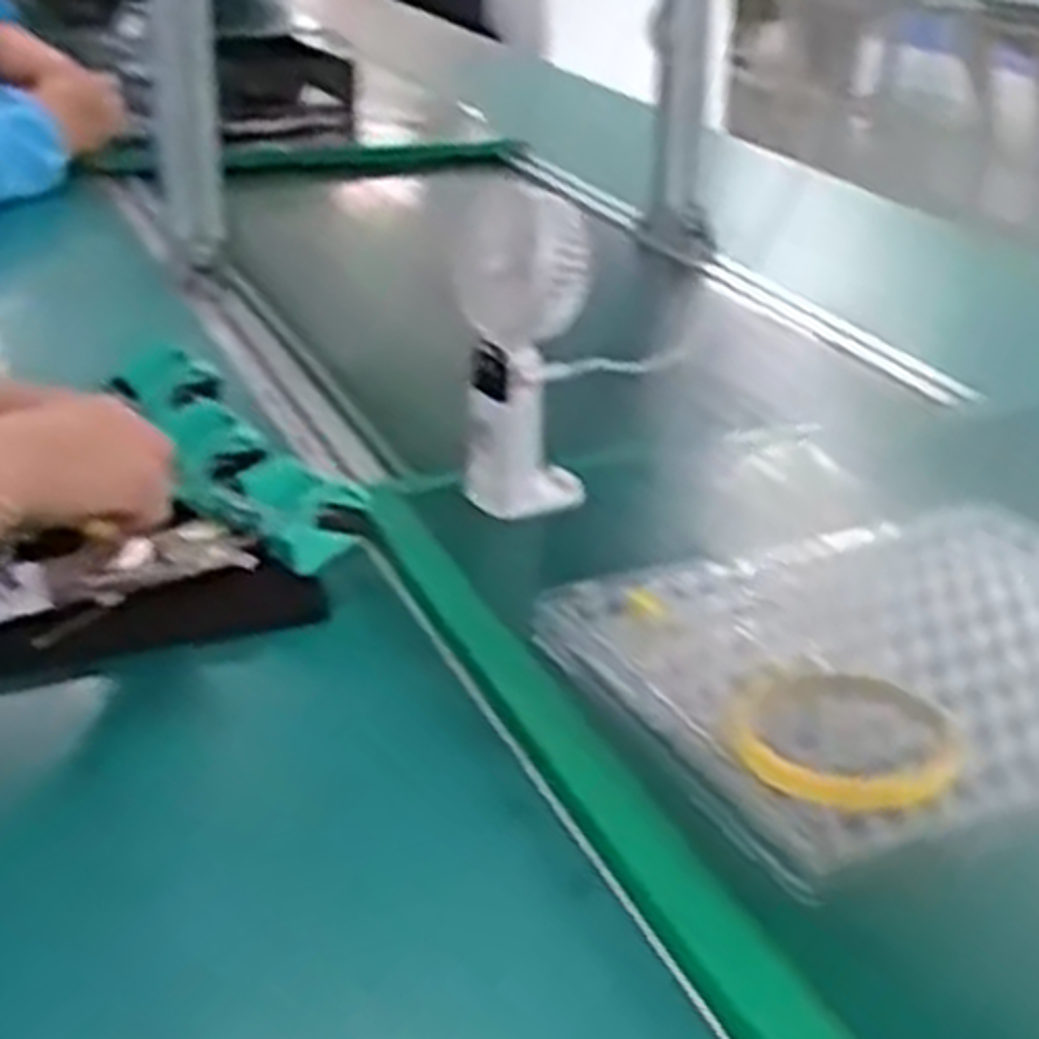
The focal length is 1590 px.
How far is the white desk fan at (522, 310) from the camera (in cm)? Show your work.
Opposite edges: (517, 180), (517, 520)
Actual span ≈ 18.8 cm
Span in pixels = 520 - 180 = 340 px
Depth = focal length * actual span / span in pixels = 1590 * 18.8 / 340 = 87.9 cm
